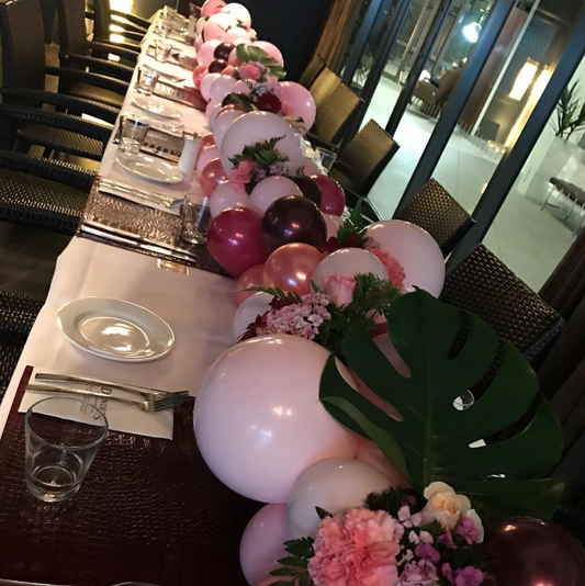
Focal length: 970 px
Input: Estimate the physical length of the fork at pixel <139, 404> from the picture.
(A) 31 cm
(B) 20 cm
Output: B
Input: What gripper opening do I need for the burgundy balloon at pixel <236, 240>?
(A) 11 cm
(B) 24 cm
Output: A
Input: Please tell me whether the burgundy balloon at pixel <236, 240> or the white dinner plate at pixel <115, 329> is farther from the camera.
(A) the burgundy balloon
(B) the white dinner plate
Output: A
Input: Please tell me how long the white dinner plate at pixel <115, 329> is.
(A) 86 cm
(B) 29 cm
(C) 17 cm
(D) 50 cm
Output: C
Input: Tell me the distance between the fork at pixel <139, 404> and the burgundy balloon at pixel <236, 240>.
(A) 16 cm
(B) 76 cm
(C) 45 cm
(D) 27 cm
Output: C
